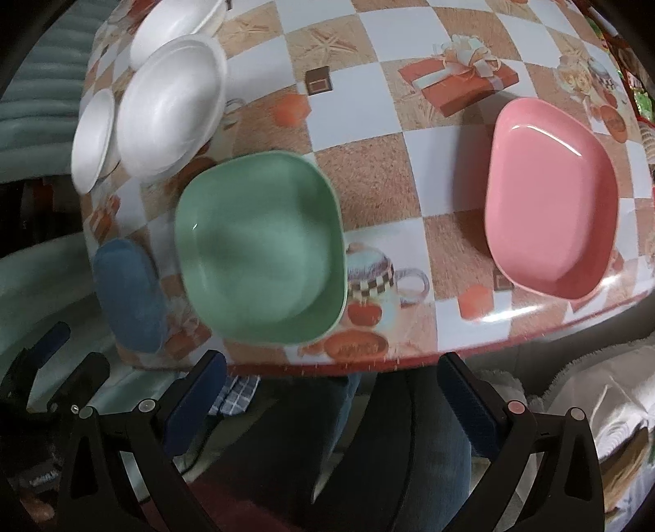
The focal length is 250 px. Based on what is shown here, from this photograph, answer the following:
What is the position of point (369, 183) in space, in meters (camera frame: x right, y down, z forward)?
(0.027, -0.066, 0.164)

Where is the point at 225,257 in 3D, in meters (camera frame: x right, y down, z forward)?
(-0.086, -0.018, 0.194)

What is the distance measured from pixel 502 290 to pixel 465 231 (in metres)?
0.057

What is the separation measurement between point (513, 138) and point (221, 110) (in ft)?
0.724

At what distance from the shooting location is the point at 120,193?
209 millimetres

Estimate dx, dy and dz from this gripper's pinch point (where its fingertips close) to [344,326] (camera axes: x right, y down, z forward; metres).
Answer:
(0.010, 0.001, 0.070)

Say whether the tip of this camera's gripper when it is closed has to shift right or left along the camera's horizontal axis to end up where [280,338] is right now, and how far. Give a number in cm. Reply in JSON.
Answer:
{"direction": "left", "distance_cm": 4.0}

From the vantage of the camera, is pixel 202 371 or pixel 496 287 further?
pixel 496 287

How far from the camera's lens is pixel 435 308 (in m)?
0.180

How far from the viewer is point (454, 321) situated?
17.9cm

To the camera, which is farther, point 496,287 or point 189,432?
point 496,287

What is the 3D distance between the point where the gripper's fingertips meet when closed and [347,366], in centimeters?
9.0

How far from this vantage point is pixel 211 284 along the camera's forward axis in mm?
201

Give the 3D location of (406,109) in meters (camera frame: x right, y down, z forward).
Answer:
(0.053, -0.118, 0.142)

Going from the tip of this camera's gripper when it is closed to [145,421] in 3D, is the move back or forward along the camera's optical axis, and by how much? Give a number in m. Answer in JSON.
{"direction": "back", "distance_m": 0.076}

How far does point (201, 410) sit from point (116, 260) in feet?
0.834

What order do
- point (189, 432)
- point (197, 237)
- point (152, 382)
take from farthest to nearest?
point (152, 382) > point (197, 237) > point (189, 432)

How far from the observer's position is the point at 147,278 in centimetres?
21.9

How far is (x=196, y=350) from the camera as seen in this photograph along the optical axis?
0.241m

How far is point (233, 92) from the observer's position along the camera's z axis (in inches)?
6.22

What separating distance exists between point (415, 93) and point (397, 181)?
0.231 ft

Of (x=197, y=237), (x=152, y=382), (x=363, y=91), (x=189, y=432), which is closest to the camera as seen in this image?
(x=189, y=432)

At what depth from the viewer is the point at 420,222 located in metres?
0.165

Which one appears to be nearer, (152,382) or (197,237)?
(197,237)

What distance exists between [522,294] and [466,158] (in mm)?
114

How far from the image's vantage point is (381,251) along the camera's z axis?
177mm

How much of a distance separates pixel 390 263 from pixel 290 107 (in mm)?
140
